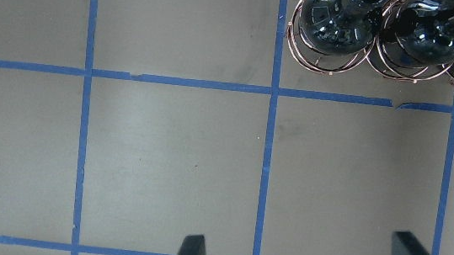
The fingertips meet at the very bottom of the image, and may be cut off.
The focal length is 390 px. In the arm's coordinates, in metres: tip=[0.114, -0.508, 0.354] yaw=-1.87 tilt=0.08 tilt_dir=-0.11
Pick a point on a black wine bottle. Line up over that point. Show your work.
Black wine bottle: at (339, 23)
Going straight down, the gripper lands at: (282, 145)
Offset right in the picture: about 0.047 m
Offset up in the picture: about 0.123 m
Picture right, in the arm's axes = (cos(yaw), sin(yaw)) = (cos(-1.87), sin(-1.87)) = (-0.295, -0.956)
Picture up, in the arm's axes = (-sin(yaw), cos(yaw)) = (0.956, -0.295)
Move = offset right * picture right + offset up * picture up = 0.047 * (-0.295, -0.956) + 0.123 * (0.956, -0.295) = (0.104, -0.081) m
Goal = tip + move = (0.114, -0.508) + (0.104, -0.081) = (0.218, -0.589) m
Length of the move = sqrt(0.104^2 + (-0.081)^2) = 0.132 m
Lined up already (within 0.02 m)? 0.132 >= 0.02, so no
